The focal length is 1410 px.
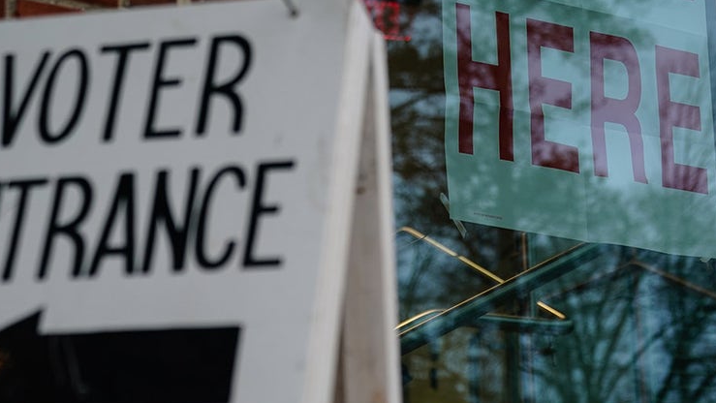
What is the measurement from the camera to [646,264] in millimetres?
3058

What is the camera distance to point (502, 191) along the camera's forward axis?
2.93 m

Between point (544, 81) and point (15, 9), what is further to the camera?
point (544, 81)

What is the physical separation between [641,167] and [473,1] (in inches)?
20.7

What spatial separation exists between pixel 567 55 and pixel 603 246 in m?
0.42

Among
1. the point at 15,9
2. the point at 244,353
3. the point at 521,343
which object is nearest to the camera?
the point at 244,353

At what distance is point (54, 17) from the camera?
1712 mm

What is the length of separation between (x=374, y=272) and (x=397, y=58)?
1300 mm

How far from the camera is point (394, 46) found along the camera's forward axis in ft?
9.47

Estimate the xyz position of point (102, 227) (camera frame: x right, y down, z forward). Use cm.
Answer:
(-28, 3, 155)

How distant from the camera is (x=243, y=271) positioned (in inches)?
58.2

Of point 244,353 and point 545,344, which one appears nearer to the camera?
point 244,353

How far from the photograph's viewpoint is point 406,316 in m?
2.76

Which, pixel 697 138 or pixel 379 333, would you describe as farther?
pixel 697 138

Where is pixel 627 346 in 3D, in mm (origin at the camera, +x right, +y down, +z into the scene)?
(567, 305, 2991)

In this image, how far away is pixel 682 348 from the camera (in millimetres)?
3059

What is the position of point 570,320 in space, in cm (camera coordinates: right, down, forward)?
(44, 25, 293)

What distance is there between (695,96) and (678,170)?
199 mm

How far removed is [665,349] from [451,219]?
0.58 metres

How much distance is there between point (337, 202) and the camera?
1510 mm

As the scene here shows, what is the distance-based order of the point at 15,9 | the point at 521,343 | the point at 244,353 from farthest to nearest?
1. the point at 521,343
2. the point at 15,9
3. the point at 244,353

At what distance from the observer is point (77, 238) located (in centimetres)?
155

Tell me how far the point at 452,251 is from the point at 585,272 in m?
0.33
